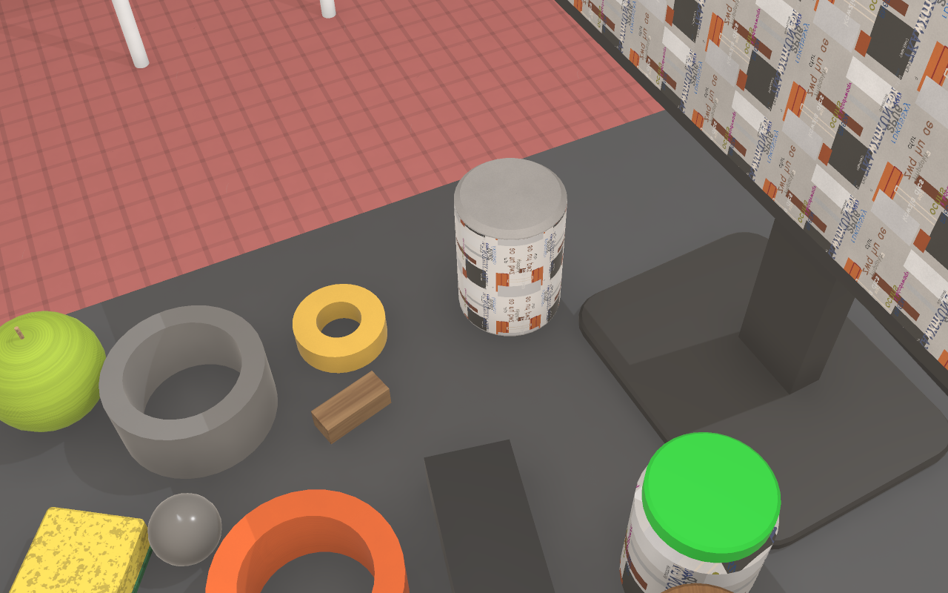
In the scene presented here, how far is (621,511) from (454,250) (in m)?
0.245

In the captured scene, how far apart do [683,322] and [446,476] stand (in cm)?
21.1

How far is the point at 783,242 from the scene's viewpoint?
60.2 centimetres

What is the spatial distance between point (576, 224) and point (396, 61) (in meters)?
1.217

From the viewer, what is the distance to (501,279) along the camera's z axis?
2.156ft

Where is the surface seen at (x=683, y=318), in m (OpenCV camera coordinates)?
(0.148, 0.015, 0.704)

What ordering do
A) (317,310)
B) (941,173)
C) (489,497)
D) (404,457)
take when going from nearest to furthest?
(941,173) < (489,497) < (404,457) < (317,310)

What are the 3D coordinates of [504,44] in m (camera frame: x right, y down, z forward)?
(0.060, -0.490, 1.933)

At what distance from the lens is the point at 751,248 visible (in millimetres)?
744

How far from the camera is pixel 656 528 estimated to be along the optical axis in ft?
1.652

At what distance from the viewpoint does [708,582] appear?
507mm

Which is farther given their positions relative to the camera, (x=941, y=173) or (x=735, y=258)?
(x=735, y=258)

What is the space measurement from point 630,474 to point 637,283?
0.153m

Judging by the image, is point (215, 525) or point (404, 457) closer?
point (215, 525)

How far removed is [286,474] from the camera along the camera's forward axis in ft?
2.108

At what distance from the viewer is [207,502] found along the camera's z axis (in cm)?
59.6

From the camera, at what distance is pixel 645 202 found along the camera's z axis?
790 mm
